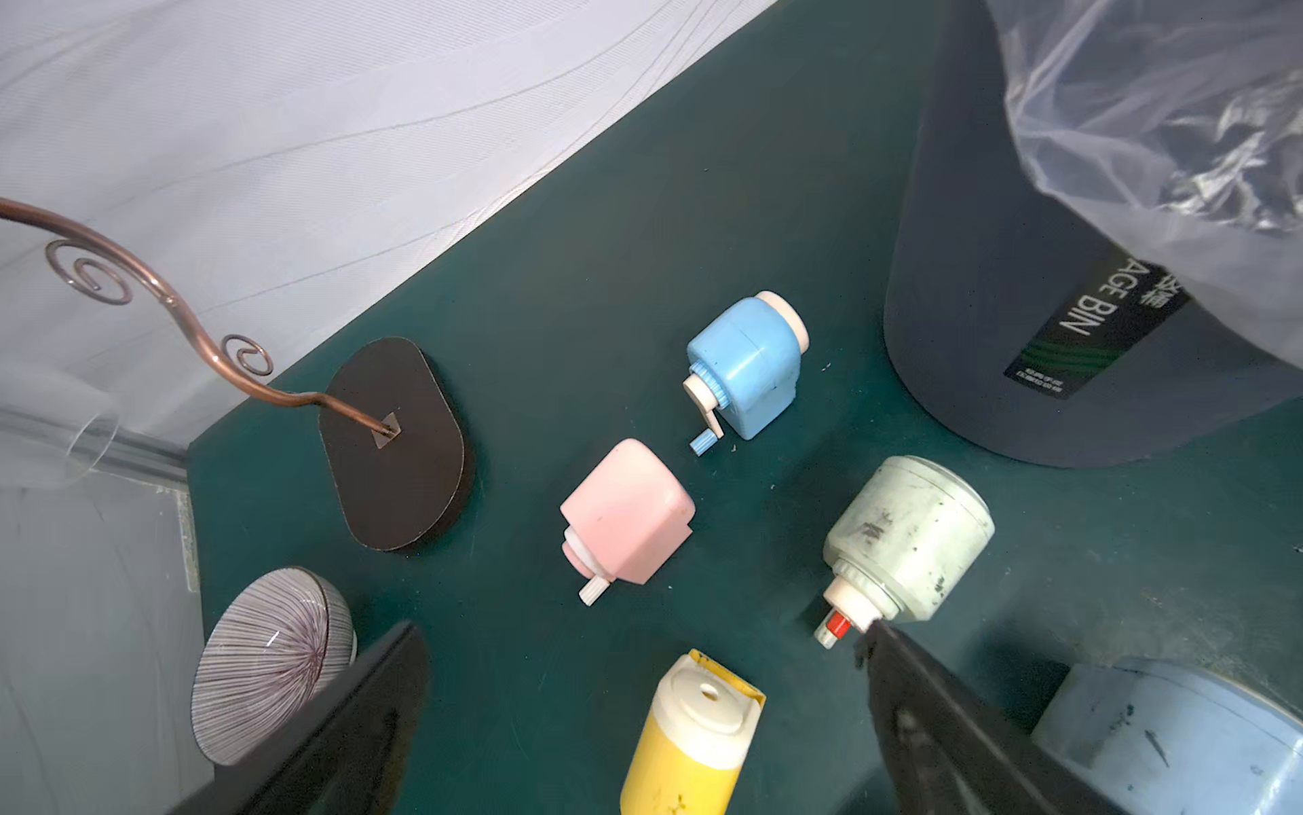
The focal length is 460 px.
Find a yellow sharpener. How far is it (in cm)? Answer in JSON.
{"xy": [697, 735], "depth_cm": 19.8}
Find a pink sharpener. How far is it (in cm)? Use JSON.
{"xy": [629, 507], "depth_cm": 26.4}
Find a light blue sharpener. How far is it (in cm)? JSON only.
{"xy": [748, 368], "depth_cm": 28.1}
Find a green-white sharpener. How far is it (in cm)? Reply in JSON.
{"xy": [911, 538], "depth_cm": 21.0}
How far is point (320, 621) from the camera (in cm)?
35.3
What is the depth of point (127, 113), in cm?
33.5
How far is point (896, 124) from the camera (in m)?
0.425
